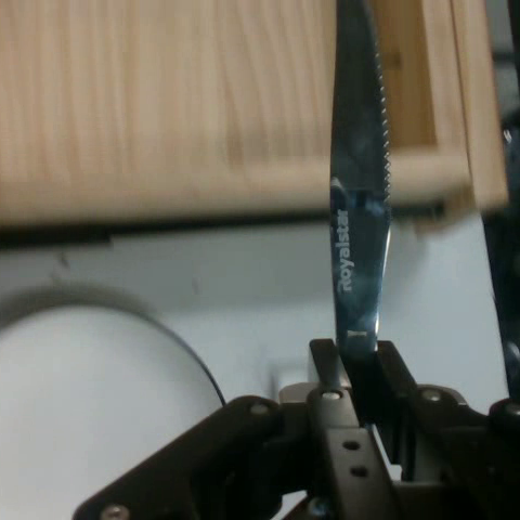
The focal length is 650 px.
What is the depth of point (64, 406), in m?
0.403
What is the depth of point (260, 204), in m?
0.353
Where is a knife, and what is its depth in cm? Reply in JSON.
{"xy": [360, 210], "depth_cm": 16.8}
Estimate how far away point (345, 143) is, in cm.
16.6
